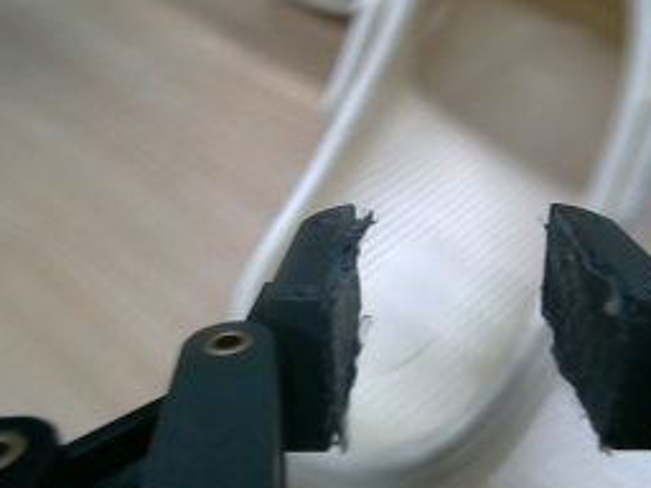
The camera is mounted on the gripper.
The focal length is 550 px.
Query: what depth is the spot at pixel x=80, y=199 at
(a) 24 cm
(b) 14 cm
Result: (a)
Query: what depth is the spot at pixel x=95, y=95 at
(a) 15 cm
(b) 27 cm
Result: (b)
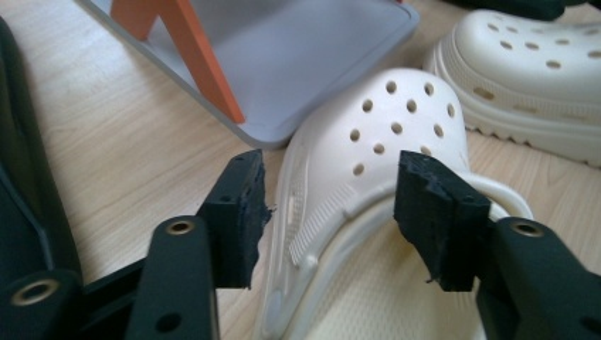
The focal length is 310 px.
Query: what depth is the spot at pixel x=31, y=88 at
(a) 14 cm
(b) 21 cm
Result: (b)
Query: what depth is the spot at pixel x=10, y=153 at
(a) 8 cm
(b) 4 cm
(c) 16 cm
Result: (c)
